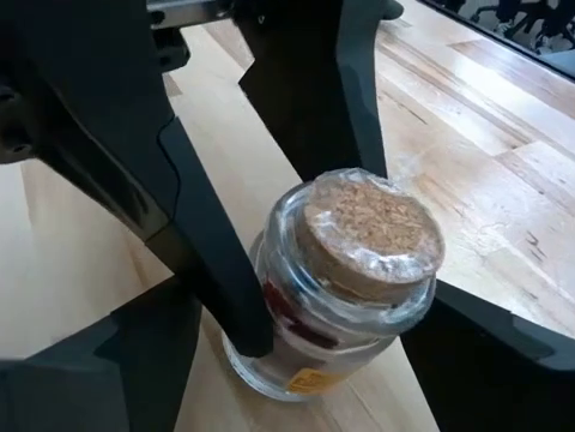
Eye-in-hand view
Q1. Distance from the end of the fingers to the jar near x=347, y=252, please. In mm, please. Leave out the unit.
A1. 37

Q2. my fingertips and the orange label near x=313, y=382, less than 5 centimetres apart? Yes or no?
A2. Yes.

